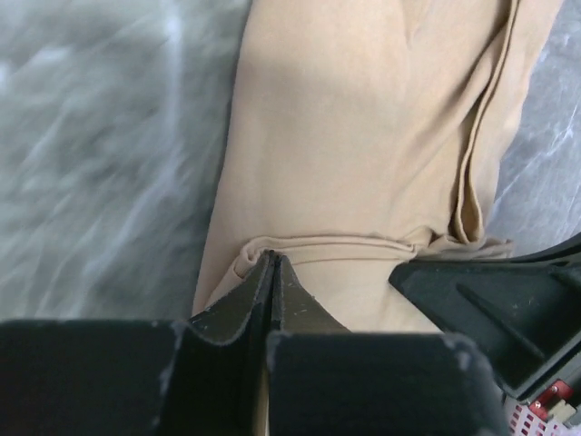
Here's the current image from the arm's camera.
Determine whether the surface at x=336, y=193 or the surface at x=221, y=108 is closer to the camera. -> surface at x=221, y=108
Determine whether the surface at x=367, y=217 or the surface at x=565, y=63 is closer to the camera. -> surface at x=367, y=217
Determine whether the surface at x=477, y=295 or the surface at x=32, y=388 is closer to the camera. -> surface at x=32, y=388
